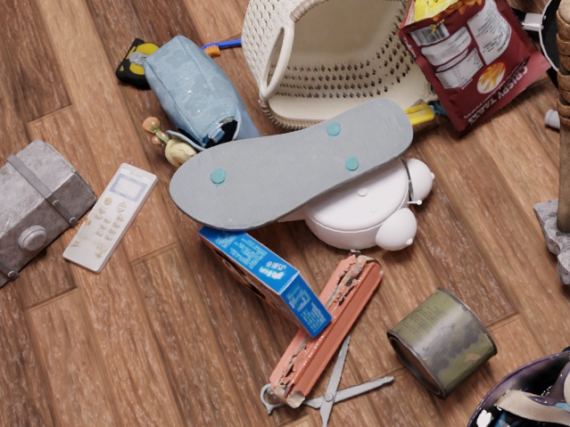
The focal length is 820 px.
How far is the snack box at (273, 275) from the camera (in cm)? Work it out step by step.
Edges: (204, 227), (329, 322)
Physical size ≈ 16.6 cm
Size in pixels = √((329 − 204)² + (322 − 227)²) = 157 px
Distance from the camera = focal length × physical size ÷ size in pixels = 820 × 16.6 ÷ 157 = 86.7 cm
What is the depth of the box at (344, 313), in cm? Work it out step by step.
Edges: (366, 255), (267, 412)
Physical size ≈ 19.7 cm
Size in pixels = √((366 − 267)² + (412 − 255)²) = 186 px
Distance from the camera = focal length × physical size ÷ size in pixels = 820 × 19.7 ÷ 186 = 86.8 cm
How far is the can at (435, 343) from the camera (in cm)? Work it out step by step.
Edges: (414, 308), (472, 375)
Physical size ≈ 9.0 cm
Size in pixels = √((472 − 414)² + (375 − 308)²) = 89 px
Distance from the camera = focal length × physical size ÷ size in pixels = 820 × 9.0 ÷ 89 = 82.9 cm
